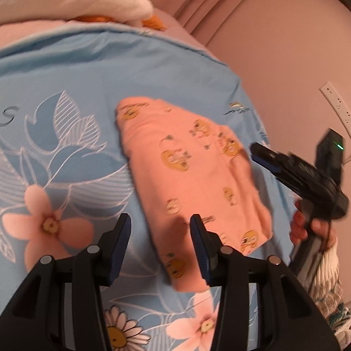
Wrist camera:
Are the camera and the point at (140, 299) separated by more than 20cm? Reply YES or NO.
NO.
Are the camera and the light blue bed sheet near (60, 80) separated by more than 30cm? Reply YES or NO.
NO.
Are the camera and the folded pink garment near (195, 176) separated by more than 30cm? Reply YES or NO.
NO.
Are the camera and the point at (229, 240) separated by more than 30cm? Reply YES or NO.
NO.
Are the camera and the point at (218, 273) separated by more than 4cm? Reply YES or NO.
YES.
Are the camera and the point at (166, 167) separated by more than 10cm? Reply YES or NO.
YES.
